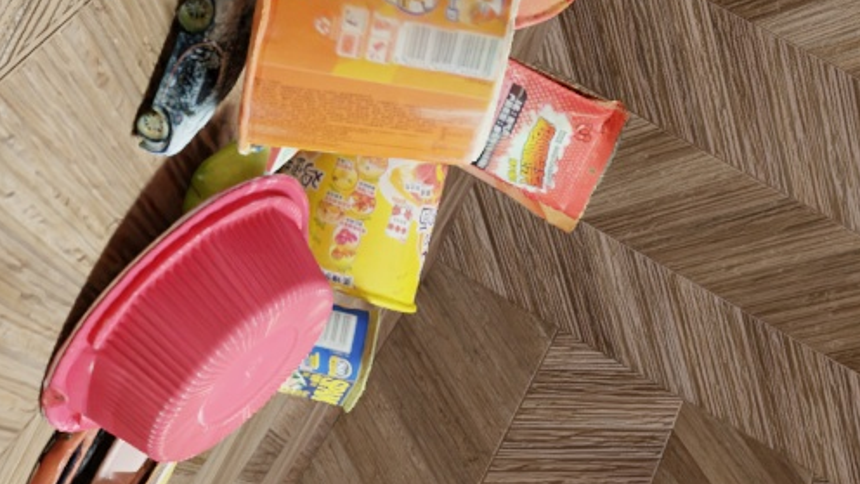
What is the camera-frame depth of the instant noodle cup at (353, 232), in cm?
114.5
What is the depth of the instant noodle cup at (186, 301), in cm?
88.1
